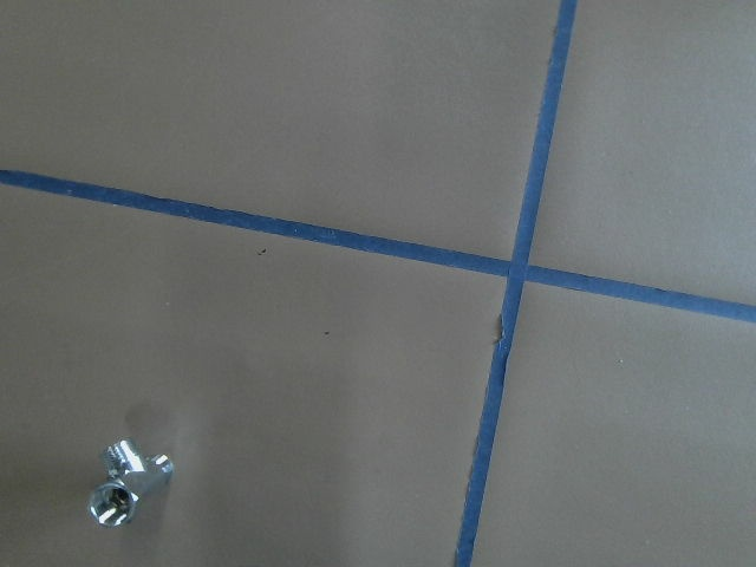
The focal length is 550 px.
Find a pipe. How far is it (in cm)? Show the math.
Location: (129, 481)
Edges: (110, 527), (142, 455)
Apparent size = sqrt((142 - 110)^2 + (527 - 455)^2) = 79 px
Real size: about 4.1 cm
Distance from the camera = focal length * real size / apparent size = 550 * 4.1 / 79 = 28.5 cm
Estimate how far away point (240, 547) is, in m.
0.34
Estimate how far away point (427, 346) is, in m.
0.34
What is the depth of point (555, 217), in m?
0.34
